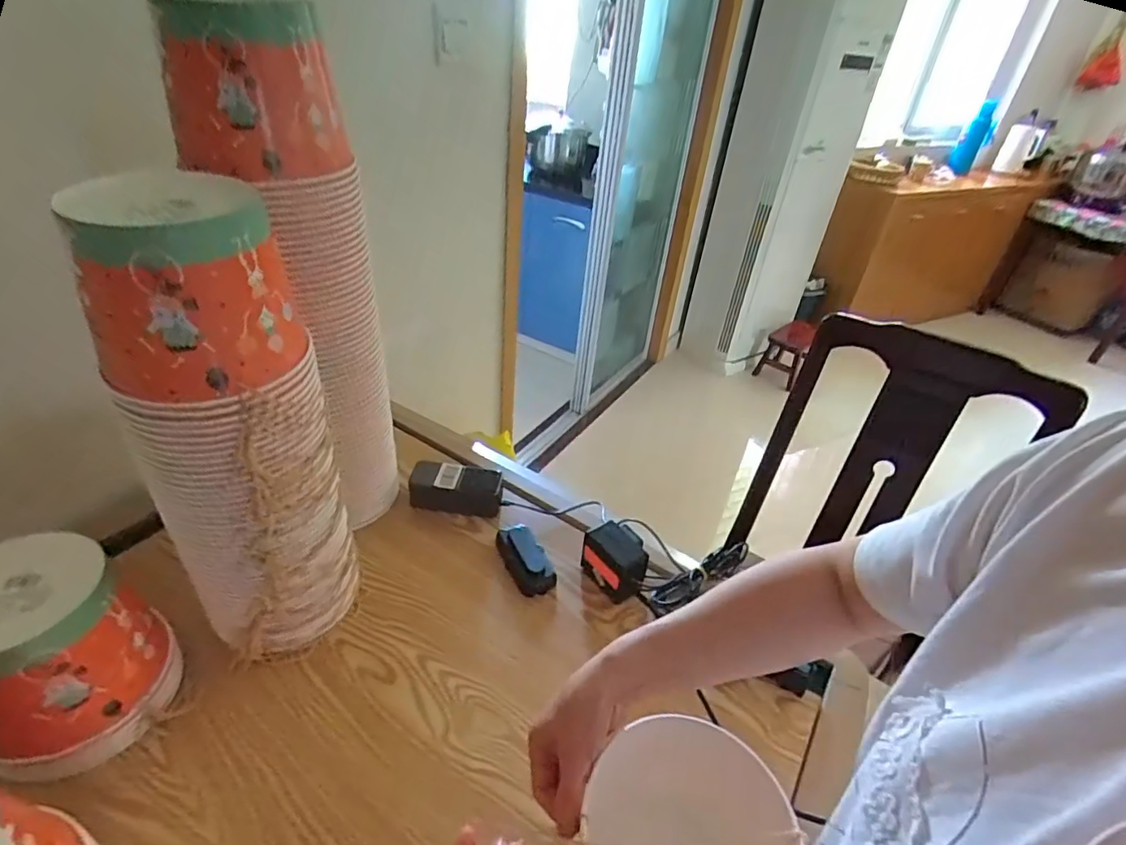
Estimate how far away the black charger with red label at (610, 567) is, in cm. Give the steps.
Edges: (614, 521), (614, 603)
Physical size: about 10.5 cm
Apparent size = 603 - 521 = 82 px
Focal length: about 570 px
Depth = focal length * physical size / apparent size = 570 * 10.5 / 82 = 73.0 cm
